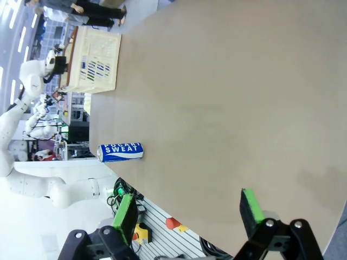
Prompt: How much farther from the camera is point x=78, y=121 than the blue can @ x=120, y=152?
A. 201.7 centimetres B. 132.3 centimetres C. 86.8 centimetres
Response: A. 201.7 centimetres

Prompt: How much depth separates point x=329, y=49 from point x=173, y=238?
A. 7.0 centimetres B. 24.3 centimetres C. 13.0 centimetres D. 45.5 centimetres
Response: D. 45.5 centimetres

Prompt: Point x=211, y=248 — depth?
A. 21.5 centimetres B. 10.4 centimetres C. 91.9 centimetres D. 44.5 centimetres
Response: D. 44.5 centimetres

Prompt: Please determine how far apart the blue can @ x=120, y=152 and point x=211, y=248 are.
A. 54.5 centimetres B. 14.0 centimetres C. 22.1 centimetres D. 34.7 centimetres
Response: D. 34.7 centimetres

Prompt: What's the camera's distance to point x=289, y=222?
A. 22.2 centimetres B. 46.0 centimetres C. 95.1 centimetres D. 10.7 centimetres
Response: A. 22.2 centimetres

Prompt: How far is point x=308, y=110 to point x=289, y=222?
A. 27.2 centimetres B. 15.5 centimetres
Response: B. 15.5 centimetres

